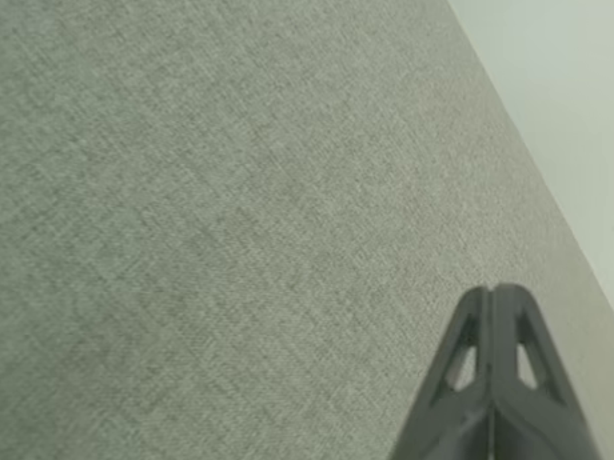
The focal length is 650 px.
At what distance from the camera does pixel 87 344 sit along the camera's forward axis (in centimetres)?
17.1

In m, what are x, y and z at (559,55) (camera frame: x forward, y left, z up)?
(0.562, -0.224, 0.159)

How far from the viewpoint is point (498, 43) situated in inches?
22.74

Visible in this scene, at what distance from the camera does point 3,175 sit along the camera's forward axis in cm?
16.7

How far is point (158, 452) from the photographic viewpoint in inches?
6.82

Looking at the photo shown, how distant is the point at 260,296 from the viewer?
0.683 ft

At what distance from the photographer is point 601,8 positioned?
1.745 feet

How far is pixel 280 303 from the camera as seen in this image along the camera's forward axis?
0.21 m

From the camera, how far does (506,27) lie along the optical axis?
56.9 cm

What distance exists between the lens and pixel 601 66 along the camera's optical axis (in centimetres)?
55.1

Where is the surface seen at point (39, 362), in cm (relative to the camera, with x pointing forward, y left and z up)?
(16.3, 5.8, -3.0)
